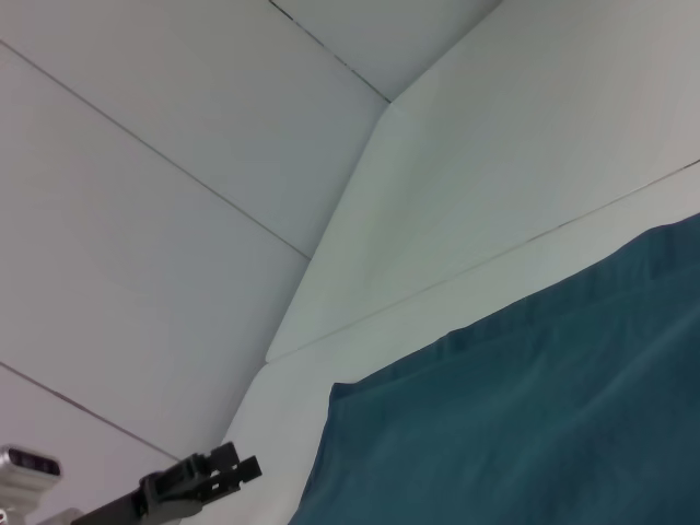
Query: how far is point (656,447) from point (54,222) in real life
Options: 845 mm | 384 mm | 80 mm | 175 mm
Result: 845 mm
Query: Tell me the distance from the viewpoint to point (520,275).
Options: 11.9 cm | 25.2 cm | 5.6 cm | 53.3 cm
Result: 53.3 cm
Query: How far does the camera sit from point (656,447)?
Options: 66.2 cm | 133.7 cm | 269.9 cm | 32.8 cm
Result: 32.8 cm
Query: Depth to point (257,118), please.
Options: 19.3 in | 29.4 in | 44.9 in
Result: 44.9 in
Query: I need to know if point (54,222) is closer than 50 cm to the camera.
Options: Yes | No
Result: No
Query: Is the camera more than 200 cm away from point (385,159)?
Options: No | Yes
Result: No
